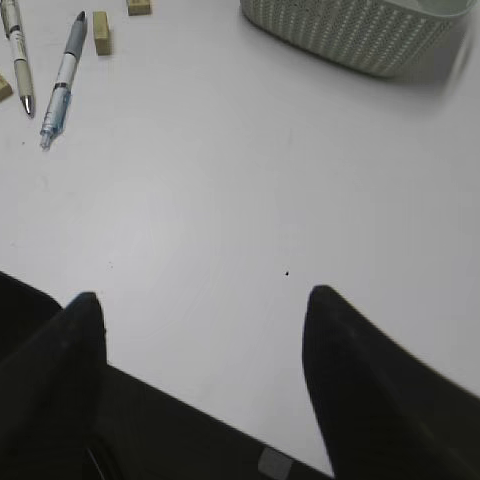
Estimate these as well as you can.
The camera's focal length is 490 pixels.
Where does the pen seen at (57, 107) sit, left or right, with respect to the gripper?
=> From what I can see, left.
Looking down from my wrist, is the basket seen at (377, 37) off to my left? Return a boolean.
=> false
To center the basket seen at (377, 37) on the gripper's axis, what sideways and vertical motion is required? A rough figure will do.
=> You'd move 15 centimeters to the right and 4 centimeters up.
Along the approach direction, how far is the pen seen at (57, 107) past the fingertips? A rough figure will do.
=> The pen seen at (57, 107): 32 centimeters.
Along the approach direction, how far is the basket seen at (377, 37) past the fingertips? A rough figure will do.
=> Around 33 centimeters to go.
